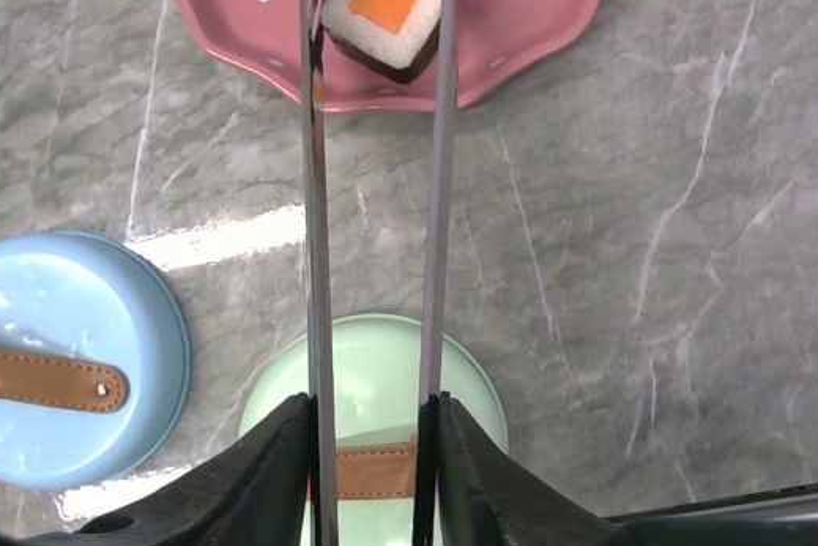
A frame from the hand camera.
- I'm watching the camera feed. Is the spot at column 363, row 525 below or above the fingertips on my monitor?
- Below.
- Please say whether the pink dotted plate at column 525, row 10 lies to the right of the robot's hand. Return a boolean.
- True
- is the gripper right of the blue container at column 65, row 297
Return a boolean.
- True
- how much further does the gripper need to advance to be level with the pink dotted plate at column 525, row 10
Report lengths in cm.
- 17.0cm.
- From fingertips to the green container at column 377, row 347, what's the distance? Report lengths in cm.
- 9.1cm.
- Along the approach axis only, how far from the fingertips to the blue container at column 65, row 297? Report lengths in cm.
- 8.6cm.
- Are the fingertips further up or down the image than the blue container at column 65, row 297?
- Down.
